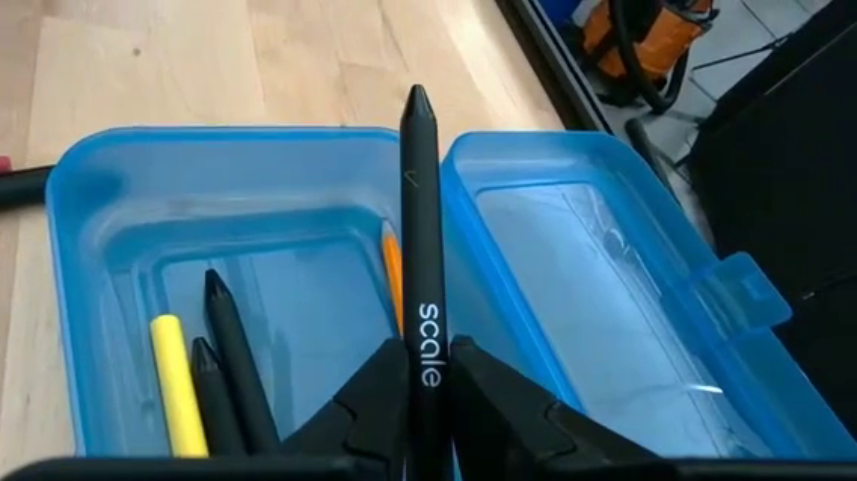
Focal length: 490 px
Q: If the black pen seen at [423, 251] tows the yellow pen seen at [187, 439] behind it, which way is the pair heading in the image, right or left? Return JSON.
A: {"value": "right"}
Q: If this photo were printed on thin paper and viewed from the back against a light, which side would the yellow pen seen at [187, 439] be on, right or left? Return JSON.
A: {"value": "right"}
